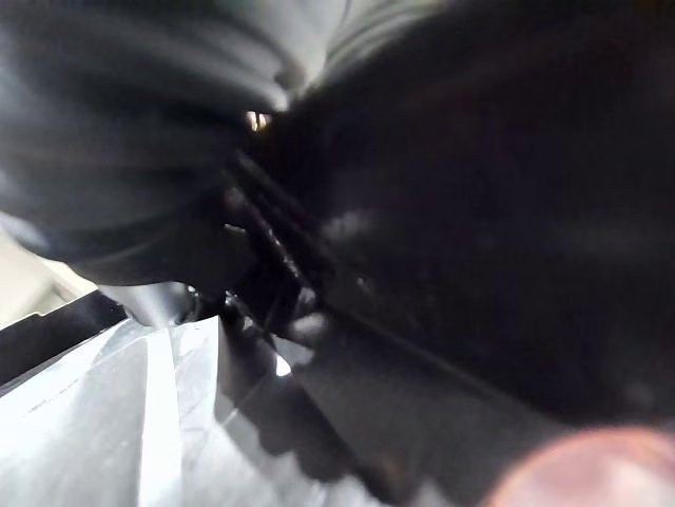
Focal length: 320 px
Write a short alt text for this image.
A blurry close-up of dark, shiny shapes above a bright silvery surface, with a pinkish rounded shape in the bottom right corner.
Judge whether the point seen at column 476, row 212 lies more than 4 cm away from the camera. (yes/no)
Yes.
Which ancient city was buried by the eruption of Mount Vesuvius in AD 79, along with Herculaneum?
Pompeii was buried by that eruption.
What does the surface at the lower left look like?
It is a pale, silvery surface with bright streaks and shadows across it.
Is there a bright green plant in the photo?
No, there is no green plant in view.
